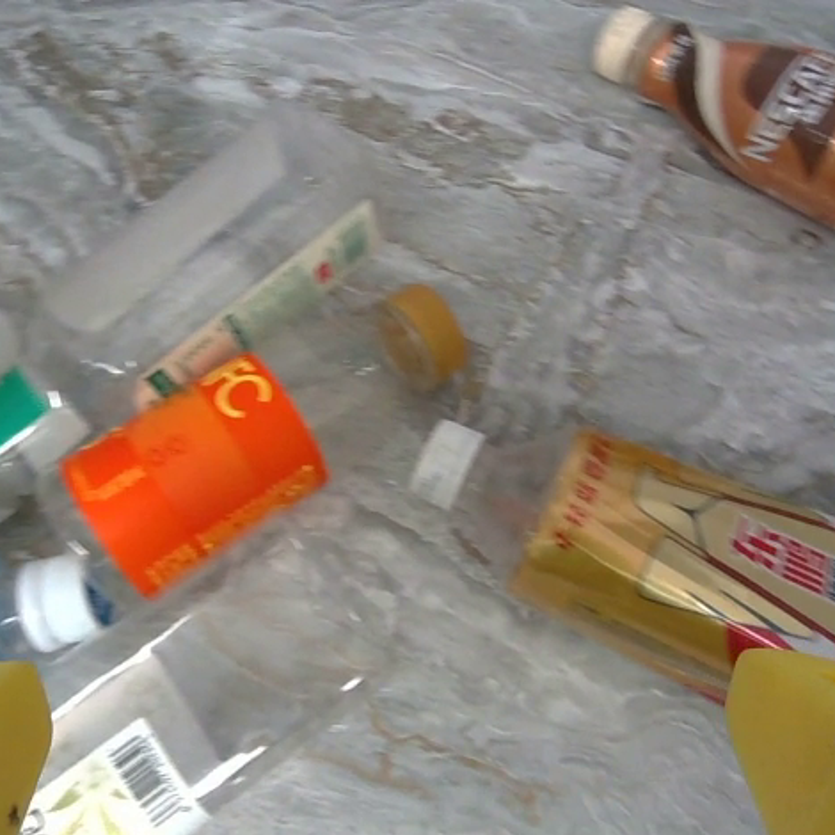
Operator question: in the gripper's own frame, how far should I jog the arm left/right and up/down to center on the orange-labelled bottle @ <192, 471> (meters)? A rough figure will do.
left 0.06 and down 0.04
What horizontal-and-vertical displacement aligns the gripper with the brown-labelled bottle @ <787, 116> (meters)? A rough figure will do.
right 0.17 and up 0.07
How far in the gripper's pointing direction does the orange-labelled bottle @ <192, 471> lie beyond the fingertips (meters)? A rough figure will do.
0.13
